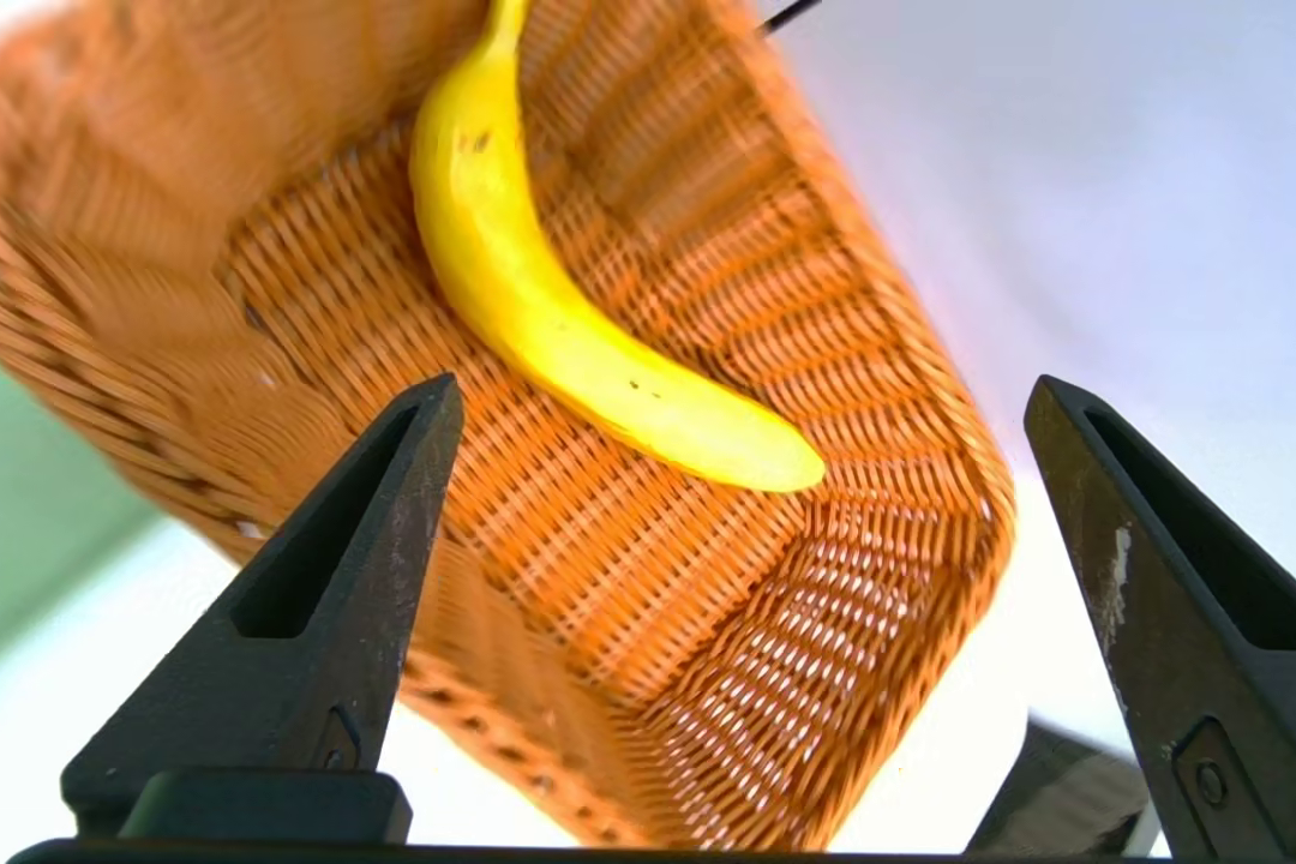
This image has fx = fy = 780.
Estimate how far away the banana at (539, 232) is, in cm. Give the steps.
Physical size ≈ 15.1 cm
Edge pixels: (440, 78), (695, 474)
Size in the image = √((695 − 440)² + (474 − 78)²) = 471 px
Depth = focal length × physical size ÷ size in the image = 780 × 15.1 ÷ 471 = 25.0 cm
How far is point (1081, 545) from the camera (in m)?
0.103
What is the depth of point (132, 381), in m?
0.158
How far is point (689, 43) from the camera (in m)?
0.231
